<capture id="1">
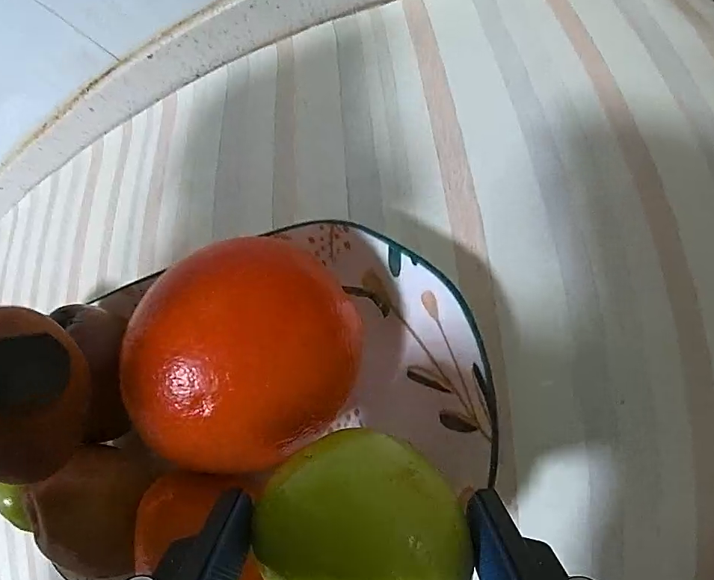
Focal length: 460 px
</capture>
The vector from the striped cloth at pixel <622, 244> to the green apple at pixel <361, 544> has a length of 14.8 cm.
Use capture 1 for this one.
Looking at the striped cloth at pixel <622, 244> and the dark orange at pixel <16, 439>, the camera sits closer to the dark orange.
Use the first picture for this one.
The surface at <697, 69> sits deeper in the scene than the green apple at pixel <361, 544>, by 8.3 cm.
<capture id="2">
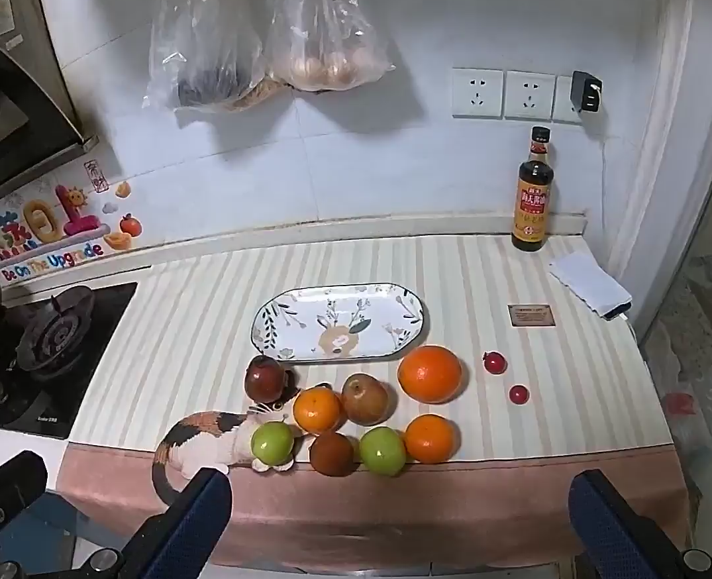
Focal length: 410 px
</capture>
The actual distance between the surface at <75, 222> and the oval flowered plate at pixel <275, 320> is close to 63.4 cm.
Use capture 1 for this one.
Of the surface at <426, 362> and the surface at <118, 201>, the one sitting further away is the surface at <118, 201>.
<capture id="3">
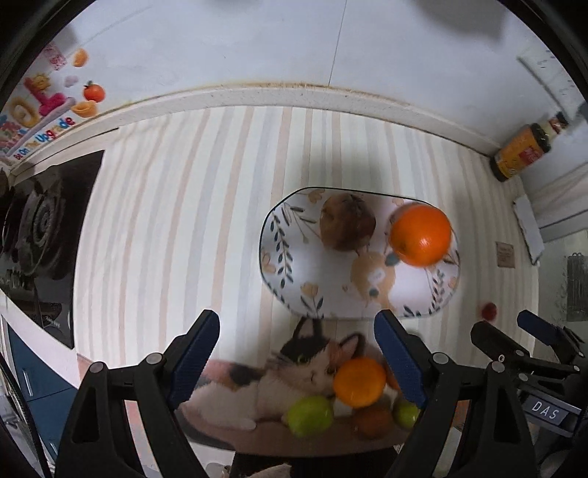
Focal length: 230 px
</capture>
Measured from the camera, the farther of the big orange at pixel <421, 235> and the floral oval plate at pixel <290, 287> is the floral oval plate.
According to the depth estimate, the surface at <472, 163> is 33.5 cm from the camera.
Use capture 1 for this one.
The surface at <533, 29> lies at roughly 20.9 cm from the camera.
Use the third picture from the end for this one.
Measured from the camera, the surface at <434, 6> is 23.8 cm away.
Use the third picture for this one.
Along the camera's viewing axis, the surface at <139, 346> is 25.2 cm out.
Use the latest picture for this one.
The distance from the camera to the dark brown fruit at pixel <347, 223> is 22.5 cm.
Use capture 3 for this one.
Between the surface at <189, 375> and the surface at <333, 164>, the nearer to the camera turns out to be the surface at <189, 375>.
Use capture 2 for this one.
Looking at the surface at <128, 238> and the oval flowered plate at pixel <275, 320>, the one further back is the surface at <128, 238>.
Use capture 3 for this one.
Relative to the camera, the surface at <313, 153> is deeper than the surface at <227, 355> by 5.7 cm.
